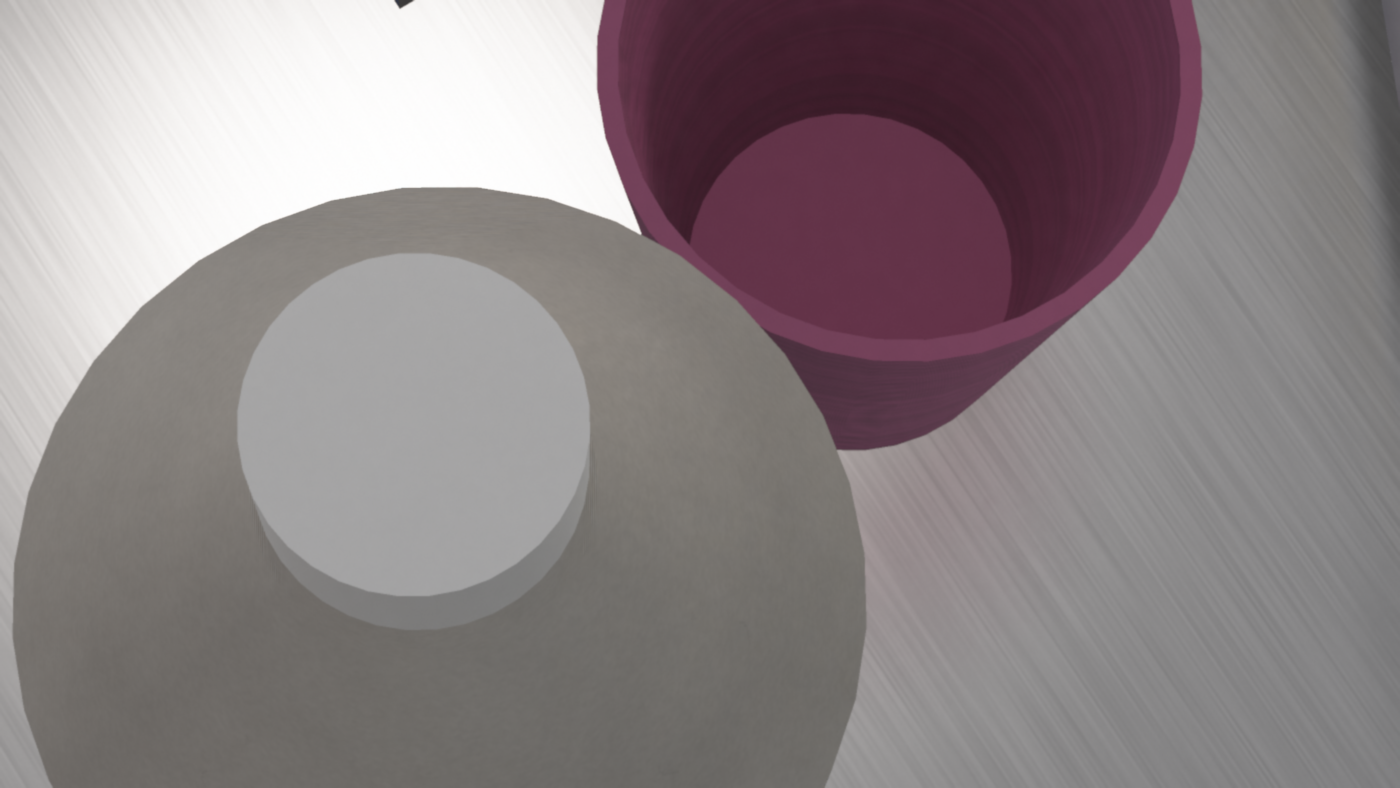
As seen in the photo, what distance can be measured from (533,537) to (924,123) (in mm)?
336

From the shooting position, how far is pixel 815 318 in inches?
26.81

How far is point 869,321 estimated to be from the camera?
0.681 meters

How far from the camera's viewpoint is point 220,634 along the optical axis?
39.4 cm

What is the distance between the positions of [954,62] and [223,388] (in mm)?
279

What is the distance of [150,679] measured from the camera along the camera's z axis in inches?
16.03

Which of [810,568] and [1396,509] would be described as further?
[1396,509]

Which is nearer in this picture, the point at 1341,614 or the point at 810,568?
the point at 810,568

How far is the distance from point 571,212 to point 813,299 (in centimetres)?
24.0

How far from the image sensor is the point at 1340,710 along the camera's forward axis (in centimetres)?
67.3

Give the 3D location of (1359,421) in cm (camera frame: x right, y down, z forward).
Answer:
(10.6, 0.4, 68.4)

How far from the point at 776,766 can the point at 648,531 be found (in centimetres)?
4.1

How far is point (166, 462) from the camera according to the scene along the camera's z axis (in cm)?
40.4

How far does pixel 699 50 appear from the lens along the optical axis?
63.6 centimetres

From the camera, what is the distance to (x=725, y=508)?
0.410 meters

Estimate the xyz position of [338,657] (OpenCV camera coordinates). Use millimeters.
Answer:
(-33, 24, 384)

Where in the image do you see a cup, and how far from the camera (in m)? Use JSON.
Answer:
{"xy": [901, 175], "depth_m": 0.687}

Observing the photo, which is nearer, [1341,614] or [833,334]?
[833,334]
